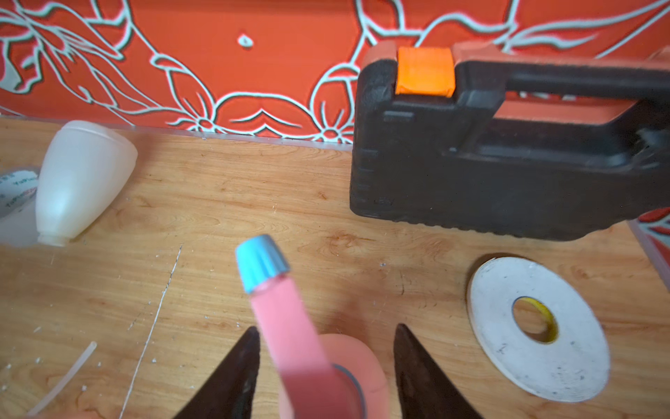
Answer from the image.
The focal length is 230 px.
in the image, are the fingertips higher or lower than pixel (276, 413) The fingertips are higher in the image.
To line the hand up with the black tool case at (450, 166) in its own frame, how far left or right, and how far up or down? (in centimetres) The in-plane displacement from the gripper axis to the black tool case at (450, 166) amounts to 10 cm to the right and 3 cm up.
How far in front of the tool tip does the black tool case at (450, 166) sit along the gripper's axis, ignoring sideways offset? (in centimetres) Around 12 cm forward.
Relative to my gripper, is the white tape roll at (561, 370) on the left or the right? The white tape roll at (561, 370)? right.
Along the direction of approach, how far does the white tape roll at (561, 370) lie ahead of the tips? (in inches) 3 in in the pointing direction.
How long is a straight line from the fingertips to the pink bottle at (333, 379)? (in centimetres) Approximately 3 cm.
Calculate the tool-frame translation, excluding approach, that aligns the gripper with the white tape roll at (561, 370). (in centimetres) The gripper should go 21 cm to the right and 13 cm down.
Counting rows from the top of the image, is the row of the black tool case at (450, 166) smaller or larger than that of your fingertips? The row number is smaller for the black tool case at (450, 166).
